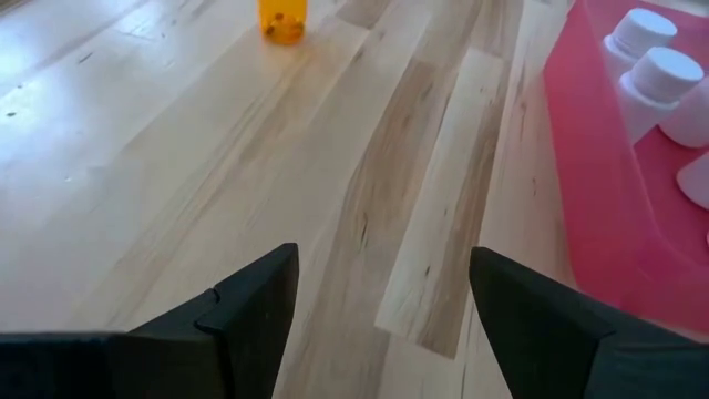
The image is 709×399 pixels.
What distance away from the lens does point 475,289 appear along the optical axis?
4.07 inches

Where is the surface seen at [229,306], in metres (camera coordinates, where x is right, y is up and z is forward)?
(-0.023, -0.019, 0.066)

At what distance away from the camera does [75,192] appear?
19.7 cm

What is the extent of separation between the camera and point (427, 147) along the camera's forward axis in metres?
0.257

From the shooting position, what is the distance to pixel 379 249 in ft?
0.679

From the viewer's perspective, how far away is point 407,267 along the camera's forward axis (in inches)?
8.01

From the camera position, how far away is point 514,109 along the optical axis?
11.69 inches

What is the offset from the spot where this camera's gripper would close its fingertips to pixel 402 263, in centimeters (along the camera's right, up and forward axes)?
(1.6, -1.5, 9.5)

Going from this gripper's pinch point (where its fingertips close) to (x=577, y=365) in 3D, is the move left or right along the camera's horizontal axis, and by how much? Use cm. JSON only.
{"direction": "right", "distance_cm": 2.9}

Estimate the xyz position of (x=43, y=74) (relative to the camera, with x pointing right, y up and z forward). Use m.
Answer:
(-0.211, 0.086, 0.239)

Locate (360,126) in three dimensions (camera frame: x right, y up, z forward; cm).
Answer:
(0.3, 5.4, 25.8)

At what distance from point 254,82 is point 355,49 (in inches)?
3.77

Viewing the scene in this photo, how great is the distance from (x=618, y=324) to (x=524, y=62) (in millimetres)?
335

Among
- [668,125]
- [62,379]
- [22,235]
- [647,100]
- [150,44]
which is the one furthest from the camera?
[668,125]

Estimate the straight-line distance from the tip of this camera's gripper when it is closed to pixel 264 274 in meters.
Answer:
0.042

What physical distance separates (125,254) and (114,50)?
170 millimetres

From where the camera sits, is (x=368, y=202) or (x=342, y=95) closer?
(x=368, y=202)

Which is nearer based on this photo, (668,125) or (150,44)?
(150,44)

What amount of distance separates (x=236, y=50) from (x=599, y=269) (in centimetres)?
29.1

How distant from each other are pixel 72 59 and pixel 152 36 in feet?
0.186

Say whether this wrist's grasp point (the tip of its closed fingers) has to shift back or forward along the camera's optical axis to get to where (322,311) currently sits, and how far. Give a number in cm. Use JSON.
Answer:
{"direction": "forward", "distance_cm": 7.3}

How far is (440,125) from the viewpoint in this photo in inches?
10.70

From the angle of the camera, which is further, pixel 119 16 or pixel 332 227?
pixel 119 16

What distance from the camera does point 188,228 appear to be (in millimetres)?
196

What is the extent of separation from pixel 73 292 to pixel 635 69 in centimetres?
36.2

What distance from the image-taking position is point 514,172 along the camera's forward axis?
10.14 inches

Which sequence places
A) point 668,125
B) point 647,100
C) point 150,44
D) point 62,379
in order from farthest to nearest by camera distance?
point 668,125, point 150,44, point 647,100, point 62,379
